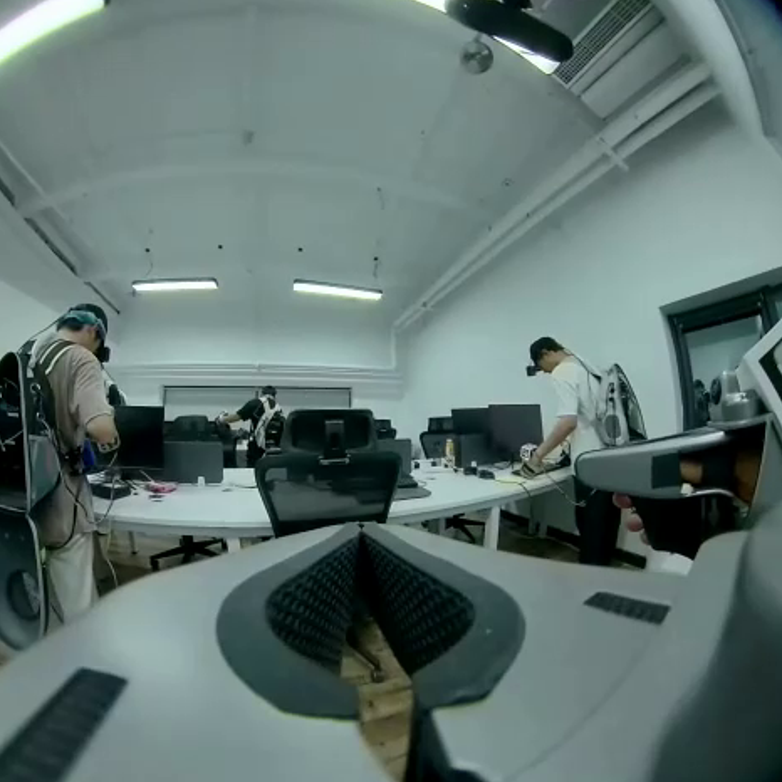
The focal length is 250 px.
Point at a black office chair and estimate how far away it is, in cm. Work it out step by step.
Pixel: (328, 477)
Opposite edges: (257, 478), (399, 459)
Apparent span = √((399 - 257)² + (478 - 459)²) = 143 px
Real span ≈ 48.9 cm
Depth = focal length · real span / apparent span = 250 · 48.9 / 143 = 85.5 cm
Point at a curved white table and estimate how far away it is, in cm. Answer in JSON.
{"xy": [200, 510], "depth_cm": 89.0}
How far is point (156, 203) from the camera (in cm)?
193.0
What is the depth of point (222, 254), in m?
3.039
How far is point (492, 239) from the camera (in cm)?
214.9
